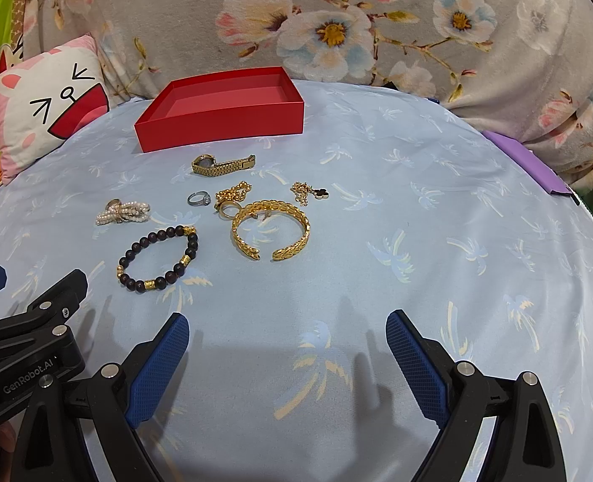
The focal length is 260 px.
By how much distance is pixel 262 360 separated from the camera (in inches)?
5.10

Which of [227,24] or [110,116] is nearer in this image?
[227,24]

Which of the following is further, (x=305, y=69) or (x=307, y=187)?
(x=305, y=69)

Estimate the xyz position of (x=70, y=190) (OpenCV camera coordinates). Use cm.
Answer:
(-30.7, -7.1, 25.2)

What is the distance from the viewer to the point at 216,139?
0.336 metres

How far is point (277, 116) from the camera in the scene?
32.6 cm

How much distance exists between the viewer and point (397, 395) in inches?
4.52

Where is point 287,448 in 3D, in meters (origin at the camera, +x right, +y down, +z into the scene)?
(-0.004, 0.099, 0.096)

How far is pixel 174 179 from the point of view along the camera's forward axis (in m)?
0.260

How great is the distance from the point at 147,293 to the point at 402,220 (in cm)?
21.4

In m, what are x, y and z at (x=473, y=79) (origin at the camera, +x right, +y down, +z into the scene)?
(0.438, -0.398, 0.439)

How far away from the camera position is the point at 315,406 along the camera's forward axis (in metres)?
0.112

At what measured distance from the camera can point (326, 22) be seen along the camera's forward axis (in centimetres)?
41.6

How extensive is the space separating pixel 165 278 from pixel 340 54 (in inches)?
23.31

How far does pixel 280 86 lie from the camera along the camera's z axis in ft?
1.618

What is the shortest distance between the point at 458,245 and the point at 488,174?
23.3 centimetres

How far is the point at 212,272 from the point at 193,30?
60.8 cm

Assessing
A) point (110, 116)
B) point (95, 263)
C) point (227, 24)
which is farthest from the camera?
point (110, 116)

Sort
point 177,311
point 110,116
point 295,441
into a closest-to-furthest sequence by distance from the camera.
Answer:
point 295,441 < point 177,311 < point 110,116

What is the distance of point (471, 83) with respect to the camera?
447mm

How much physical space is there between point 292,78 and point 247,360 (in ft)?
2.048

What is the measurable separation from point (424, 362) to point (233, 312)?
0.366ft

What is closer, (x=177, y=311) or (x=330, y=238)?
(x=177, y=311)
